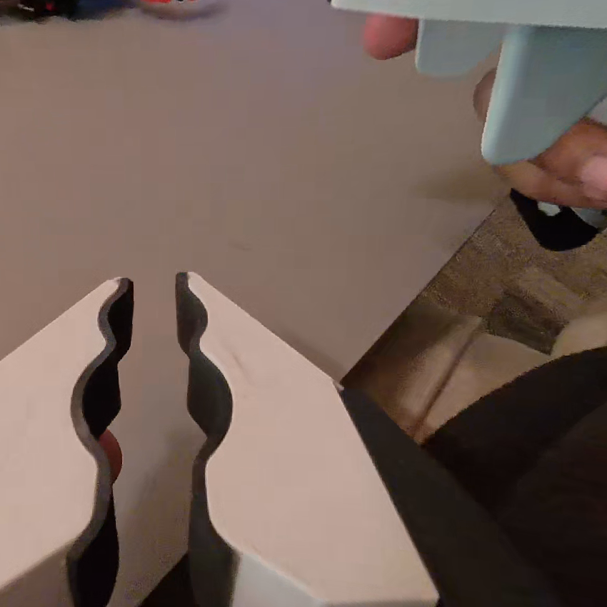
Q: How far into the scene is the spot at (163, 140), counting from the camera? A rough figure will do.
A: About 25 centimetres from the camera.
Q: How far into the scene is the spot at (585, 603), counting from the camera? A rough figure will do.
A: About 16 centimetres from the camera.
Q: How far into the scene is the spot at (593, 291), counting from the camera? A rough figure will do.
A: About 145 centimetres from the camera.
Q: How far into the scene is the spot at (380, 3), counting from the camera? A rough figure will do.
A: About 13 centimetres from the camera.
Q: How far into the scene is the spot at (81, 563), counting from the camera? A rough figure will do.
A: About 6 centimetres from the camera.
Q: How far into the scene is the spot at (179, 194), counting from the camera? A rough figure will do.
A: About 24 centimetres from the camera.
